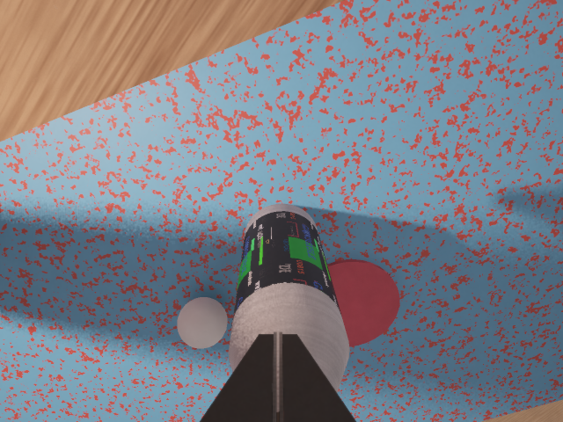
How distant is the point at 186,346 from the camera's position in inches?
12.92

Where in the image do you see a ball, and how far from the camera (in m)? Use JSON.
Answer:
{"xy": [201, 323], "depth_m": 0.275}

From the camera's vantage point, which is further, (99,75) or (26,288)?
(26,288)

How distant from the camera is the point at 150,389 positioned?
347mm

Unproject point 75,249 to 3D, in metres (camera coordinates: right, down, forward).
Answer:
(-0.163, 0.030, 0.287)

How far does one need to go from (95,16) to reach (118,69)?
0.032 meters

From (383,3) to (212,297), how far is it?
251 millimetres

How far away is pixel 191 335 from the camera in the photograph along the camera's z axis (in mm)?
274

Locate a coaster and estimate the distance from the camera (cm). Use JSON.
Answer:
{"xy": [364, 299], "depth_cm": 30.9}

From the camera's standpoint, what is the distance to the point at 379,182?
27.3 cm

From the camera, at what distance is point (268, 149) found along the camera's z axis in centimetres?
26.0

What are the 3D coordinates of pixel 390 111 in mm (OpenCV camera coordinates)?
(76, -70, 252)

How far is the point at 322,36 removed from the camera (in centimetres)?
23.3

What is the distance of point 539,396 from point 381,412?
6.34 inches

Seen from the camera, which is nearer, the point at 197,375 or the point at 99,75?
the point at 99,75

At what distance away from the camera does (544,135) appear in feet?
0.862

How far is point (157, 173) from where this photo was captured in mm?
265

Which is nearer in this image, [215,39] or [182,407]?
[215,39]

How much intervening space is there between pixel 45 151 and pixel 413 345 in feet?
1.126

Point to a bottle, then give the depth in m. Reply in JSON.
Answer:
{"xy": [288, 291], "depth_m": 0.173}
